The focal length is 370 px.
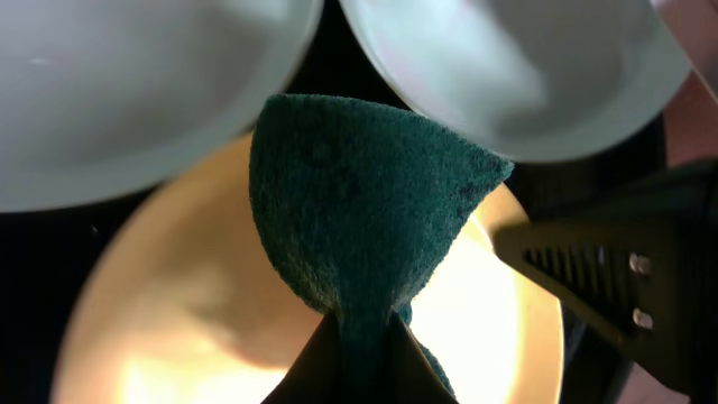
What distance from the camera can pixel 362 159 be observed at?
0.278 feet

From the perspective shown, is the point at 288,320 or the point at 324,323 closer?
the point at 324,323

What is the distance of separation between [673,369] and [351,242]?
0.105m

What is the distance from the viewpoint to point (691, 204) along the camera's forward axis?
0.313 ft

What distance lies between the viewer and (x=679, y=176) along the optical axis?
0.105 metres

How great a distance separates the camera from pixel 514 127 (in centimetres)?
16.9

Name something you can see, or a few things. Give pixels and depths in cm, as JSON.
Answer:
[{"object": "dark green sponge", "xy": [359, 191], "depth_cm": 8.4}, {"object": "yellow plate", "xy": [169, 314], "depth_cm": 12.4}]

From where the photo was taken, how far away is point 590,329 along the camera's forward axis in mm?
188

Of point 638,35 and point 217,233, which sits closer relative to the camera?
point 217,233

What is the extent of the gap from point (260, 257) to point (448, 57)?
11.7cm

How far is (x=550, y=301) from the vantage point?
0.172 meters

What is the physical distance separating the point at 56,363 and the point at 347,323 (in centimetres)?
10.5

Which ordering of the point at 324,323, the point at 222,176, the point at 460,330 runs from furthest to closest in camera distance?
the point at 460,330 > the point at 222,176 > the point at 324,323

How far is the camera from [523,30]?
0.573 feet

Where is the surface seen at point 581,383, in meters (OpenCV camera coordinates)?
(0.115, 0.094, 0.188)

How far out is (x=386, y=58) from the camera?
146mm

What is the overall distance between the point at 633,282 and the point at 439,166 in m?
0.076

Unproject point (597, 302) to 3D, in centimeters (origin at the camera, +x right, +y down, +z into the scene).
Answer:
(8.1, 3.4, 12.4)
